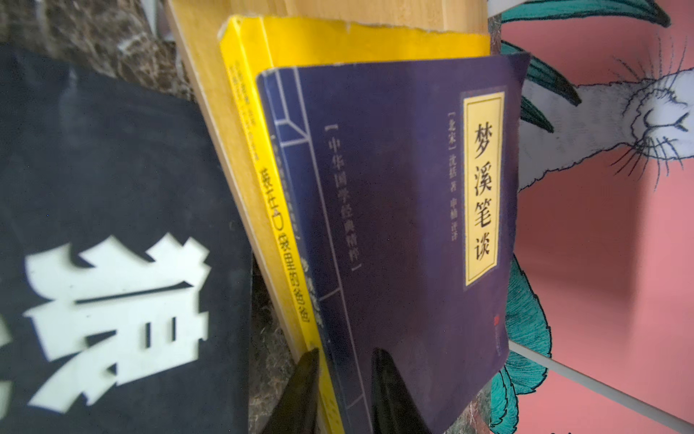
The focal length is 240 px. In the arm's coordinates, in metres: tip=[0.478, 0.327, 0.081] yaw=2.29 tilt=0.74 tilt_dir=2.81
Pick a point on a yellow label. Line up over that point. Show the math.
Yellow label: at (483, 109)
Spot straight below the gripper: (340, 363)
Error right in the picture ≈ 0.076 m
Error up in the picture ≈ 0.099 m
Picture right, in the arm's axes = (cos(yaw), sin(yaw)) = (cos(2.29), sin(2.29)) = (-0.659, 0.752)
Picture up, in the arm's axes = (-sin(yaw), cos(yaw)) = (-0.752, -0.659)
Move = error right * picture right + error up * picture up = 0.076 * (-0.659, 0.752) + 0.099 * (-0.752, -0.659) = (-0.125, -0.008) m
Goal = tip + move = (0.478, 0.327) + (-0.125, -0.008) = (0.353, 0.319) m
Length of the move = sqrt((-0.125)^2 + (-0.008)^2) = 0.125 m
Lined up already (within 0.02 m)? 0.125 >= 0.02, so no
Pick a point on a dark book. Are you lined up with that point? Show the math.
Dark book: at (126, 249)
Spot straight below the gripper: (340, 363)
Error right in the picture ≈ -0.060 m
Error up in the picture ≈ 0.045 m
Picture right, in the arm's axes = (cos(yaw), sin(yaw)) = (cos(2.29), sin(2.29)) = (-0.659, 0.752)
Picture up, in the arm's axes = (-sin(yaw), cos(yaw)) = (-0.752, -0.659)
Move = error right * picture right + error up * picture up = -0.060 * (-0.659, 0.752) + 0.045 * (-0.752, -0.659) = (0.006, -0.075) m
Goal = tip + move = (0.478, 0.327) + (0.006, -0.075) = (0.484, 0.252) m
Length of the move = sqrt(0.006^2 + (-0.075)^2) = 0.075 m
Lined up (within 0.02 m)? 0.075 >= 0.02, so no
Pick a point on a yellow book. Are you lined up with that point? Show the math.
Yellow book: at (264, 42)
Spot straight below the gripper: (340, 363)
Error right in the picture ≈ -0.025 m
Error up in the picture ≈ 0.103 m
Picture right, in the arm's axes = (cos(yaw), sin(yaw)) = (cos(2.29), sin(2.29)) = (-0.659, 0.752)
Picture up, in the arm's axes = (-sin(yaw), cos(yaw)) = (-0.752, -0.659)
Move = error right * picture right + error up * picture up = -0.025 * (-0.659, 0.752) + 0.103 * (-0.752, -0.659) = (-0.061, -0.087) m
Goal = tip + move = (0.478, 0.327) + (-0.061, -0.087) = (0.417, 0.240) m
Length of the move = sqrt((-0.061)^2 + (-0.087)^2) = 0.106 m
Lined up (within 0.02 m)? 0.106 >= 0.02, so no
